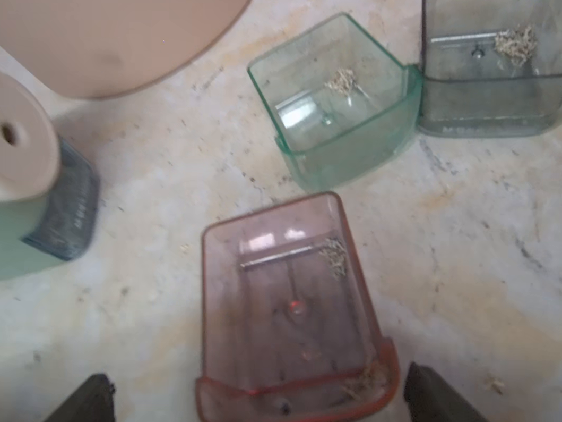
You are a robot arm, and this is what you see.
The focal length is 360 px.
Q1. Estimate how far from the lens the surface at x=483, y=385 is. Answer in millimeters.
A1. Approx. 116mm

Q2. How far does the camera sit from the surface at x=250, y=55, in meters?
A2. Approx. 0.210m

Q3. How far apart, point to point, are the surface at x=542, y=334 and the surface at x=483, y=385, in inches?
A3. Approx. 0.9in

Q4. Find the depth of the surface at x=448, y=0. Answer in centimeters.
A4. Approx. 16.1cm

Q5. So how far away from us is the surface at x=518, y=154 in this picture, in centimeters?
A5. Approx. 14.6cm

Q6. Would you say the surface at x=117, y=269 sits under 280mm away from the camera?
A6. Yes

